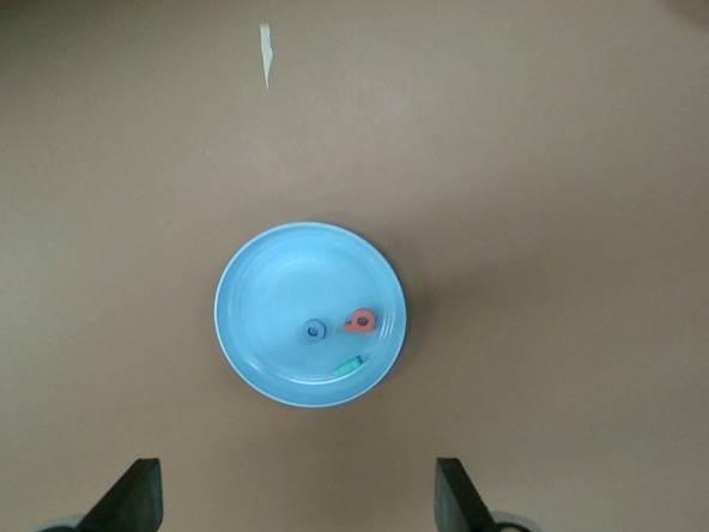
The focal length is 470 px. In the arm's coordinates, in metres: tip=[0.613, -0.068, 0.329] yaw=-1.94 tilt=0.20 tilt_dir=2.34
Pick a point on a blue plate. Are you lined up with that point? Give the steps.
Blue plate: at (295, 290)
Where the gripper would land: (345, 269)
Offset right in the image: about -0.053 m
Offset up in the image: about -0.023 m
Image right, in the arm's axes = (cos(yaw), sin(yaw)) = (cos(-1.94), sin(-1.94)) = (-0.361, -0.933)
Image up, in the arm's axes = (-sin(yaw), cos(yaw)) = (0.933, -0.361)
Move = offset right * image right + offset up * image up = -0.053 * (-0.361, -0.933) + (-0.023) * (0.933, -0.361) = (-0.002, 0.058) m
Goal = tip + move = (0.613, -0.068) + (-0.002, 0.058) = (0.611, -0.010) m
Distance to move = sqrt((-0.002)^2 + 0.058^2) = 0.058 m
Lined up (within 0.02 m)? 0.058 >= 0.02, so no
